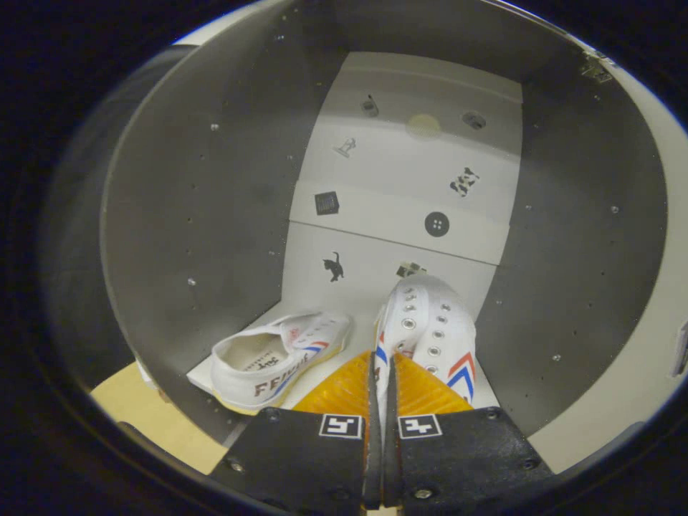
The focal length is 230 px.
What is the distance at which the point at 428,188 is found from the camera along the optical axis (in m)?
0.318

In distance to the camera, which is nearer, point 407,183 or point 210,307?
point 210,307

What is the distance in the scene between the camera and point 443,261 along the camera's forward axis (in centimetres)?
33.1

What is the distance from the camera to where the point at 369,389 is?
9.7 centimetres

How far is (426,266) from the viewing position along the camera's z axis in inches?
13.36

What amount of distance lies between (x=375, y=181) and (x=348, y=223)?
85 mm

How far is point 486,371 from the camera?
9.39 inches

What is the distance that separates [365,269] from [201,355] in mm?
272

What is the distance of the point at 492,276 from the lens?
0.312 metres

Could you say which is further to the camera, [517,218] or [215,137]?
[517,218]

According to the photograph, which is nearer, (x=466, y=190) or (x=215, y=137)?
(x=215, y=137)

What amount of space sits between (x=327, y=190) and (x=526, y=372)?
1.259 feet

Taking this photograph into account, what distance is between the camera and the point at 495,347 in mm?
238

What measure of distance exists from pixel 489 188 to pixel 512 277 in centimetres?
15.8

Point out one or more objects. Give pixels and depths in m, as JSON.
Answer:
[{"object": "open shoe cabinet", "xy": [200, 215], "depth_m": 0.192}]

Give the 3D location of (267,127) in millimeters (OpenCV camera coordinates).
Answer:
(-101, -183, 238)

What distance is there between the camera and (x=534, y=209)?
8.62 inches

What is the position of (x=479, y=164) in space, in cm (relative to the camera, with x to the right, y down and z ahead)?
(20.1, -16.9, 29.0)
